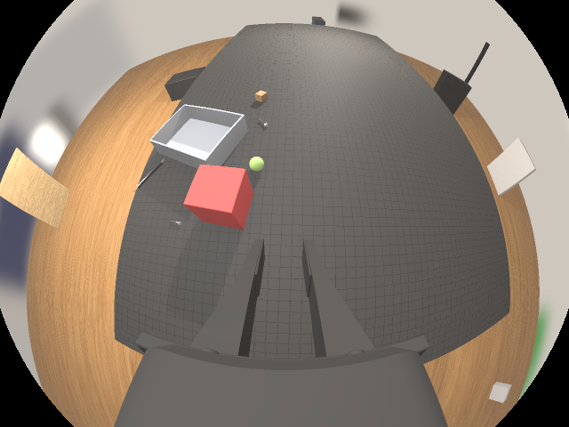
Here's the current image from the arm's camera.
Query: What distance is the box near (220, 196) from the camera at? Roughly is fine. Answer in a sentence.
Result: It's 257 mm away.
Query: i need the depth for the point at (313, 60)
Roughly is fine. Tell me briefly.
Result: Maybe 584 mm.
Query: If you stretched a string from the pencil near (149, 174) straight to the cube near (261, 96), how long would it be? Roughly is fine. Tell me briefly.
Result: Close to 356 mm.
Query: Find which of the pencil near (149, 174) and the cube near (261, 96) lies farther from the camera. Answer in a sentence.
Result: I'd go with the cube.
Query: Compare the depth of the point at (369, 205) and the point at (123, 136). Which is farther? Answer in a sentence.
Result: The farther one is the point at (123, 136).
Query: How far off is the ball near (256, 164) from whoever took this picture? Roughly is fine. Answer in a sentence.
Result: I'd say 343 mm.
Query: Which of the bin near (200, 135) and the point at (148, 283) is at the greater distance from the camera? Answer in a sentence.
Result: I think the bin near (200, 135).
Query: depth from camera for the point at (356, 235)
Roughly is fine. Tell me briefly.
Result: Roughly 317 mm.
